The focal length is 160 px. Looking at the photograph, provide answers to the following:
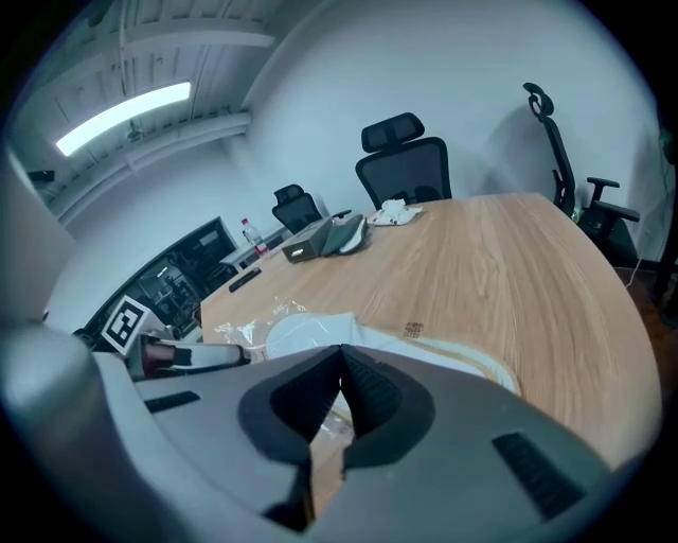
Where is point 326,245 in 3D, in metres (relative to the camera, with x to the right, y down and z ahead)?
(-0.034, -0.071, 0.474)

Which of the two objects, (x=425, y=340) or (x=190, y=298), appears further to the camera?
(x=190, y=298)

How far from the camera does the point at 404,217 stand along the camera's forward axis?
0.456 m

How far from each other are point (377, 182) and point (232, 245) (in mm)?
2492

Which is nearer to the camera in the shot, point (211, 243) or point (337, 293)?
point (337, 293)

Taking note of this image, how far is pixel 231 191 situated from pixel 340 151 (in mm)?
1941

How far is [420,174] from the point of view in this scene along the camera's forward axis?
2.522 feet

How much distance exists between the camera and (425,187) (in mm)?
781

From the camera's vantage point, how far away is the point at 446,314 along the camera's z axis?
17.0 centimetres

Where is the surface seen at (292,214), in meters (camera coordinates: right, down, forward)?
(-0.484, -0.583, 1.632)

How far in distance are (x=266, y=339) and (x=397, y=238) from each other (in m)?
0.373

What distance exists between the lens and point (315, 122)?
1.284 meters

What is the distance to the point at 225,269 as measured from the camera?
5.985ft

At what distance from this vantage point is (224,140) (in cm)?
189.0

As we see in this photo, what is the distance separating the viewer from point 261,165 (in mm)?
2021

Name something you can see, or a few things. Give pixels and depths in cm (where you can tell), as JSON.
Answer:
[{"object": "crinkled bag", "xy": [254, 318], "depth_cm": 33.9}, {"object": "slipper", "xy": [307, 331]}]

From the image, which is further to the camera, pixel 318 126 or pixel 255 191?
pixel 255 191

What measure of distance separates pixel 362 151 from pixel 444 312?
157.0 centimetres
